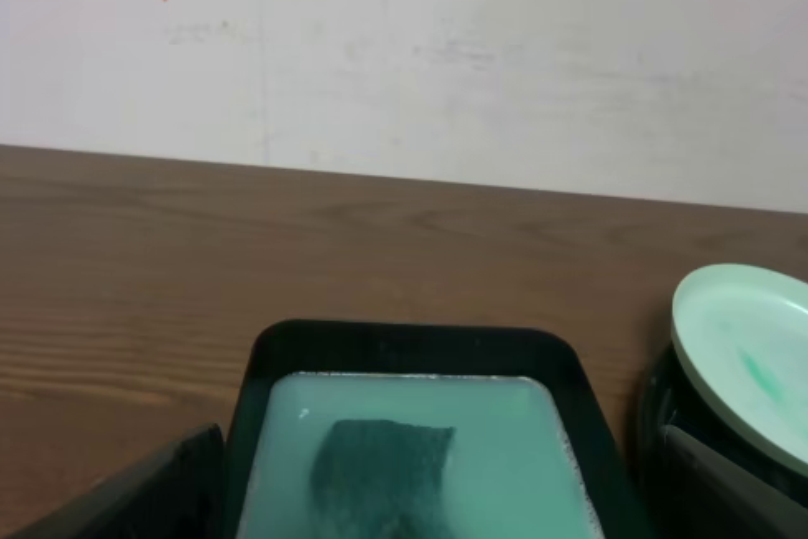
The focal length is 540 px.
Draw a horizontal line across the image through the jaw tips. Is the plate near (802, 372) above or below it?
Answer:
above
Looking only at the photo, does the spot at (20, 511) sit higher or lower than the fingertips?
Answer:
lower
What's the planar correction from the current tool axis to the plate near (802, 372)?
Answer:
25.3 centimetres right; 15.8 centimetres down
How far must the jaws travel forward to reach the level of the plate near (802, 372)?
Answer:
22.7 centimetres
